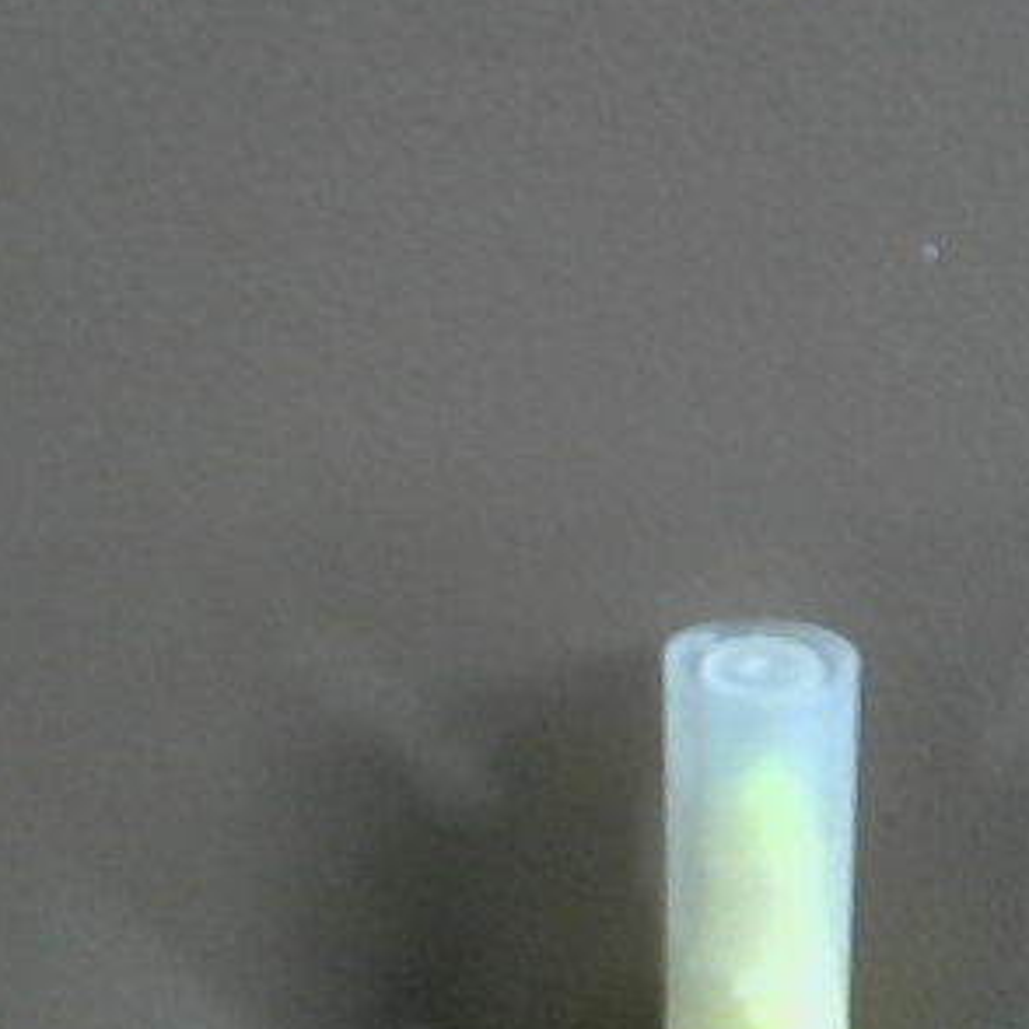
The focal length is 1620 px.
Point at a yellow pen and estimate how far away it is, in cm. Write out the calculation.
Location: (757, 691)
Opposite edges: (666, 917), (848, 917)
Span in pixels = 848 - 666 = 182 px
Actual span ≈ 1.5 cm
Depth = focal length × actual span / span in pixels = 1620 × 1.5 / 182 = 13.4 cm
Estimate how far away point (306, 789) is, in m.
0.141
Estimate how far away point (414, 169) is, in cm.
12.8
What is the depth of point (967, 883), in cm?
14.7
